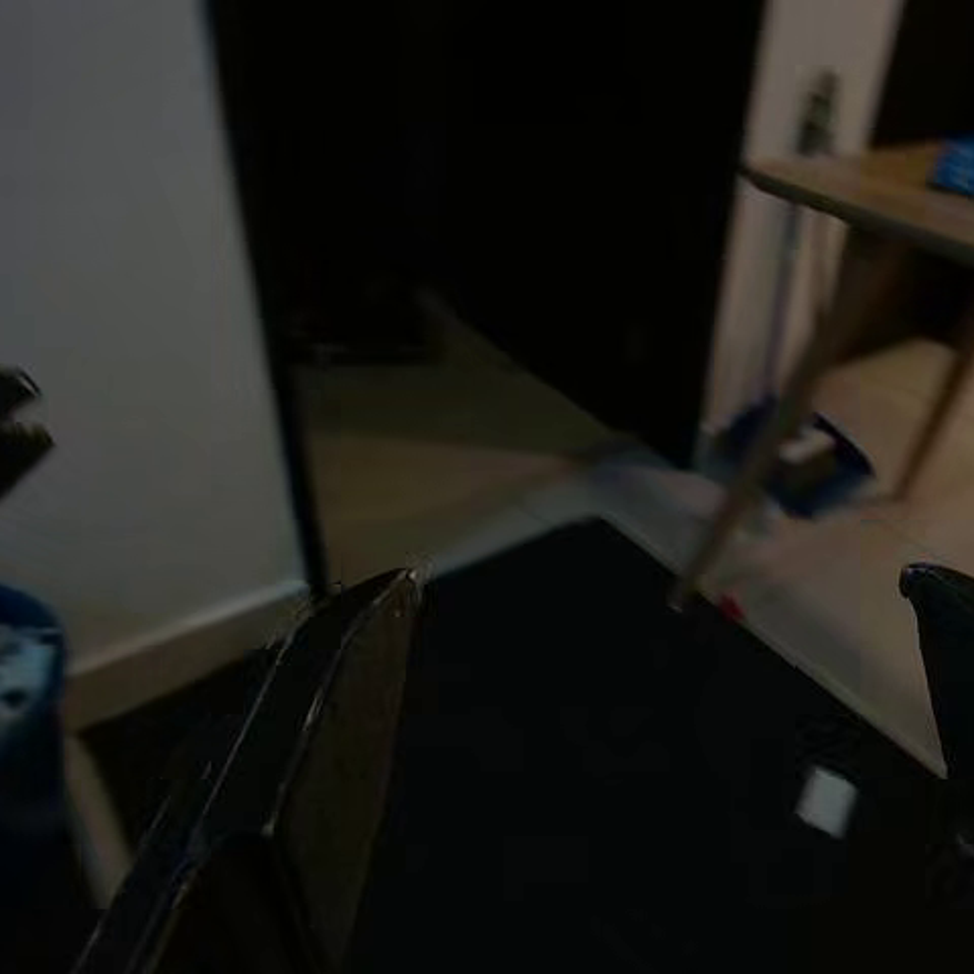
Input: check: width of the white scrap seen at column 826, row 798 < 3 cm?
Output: no
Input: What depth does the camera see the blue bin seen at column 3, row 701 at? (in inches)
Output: 31.7
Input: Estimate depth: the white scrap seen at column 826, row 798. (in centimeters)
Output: 105.1
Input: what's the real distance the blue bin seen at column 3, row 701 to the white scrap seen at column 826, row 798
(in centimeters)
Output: 92.8
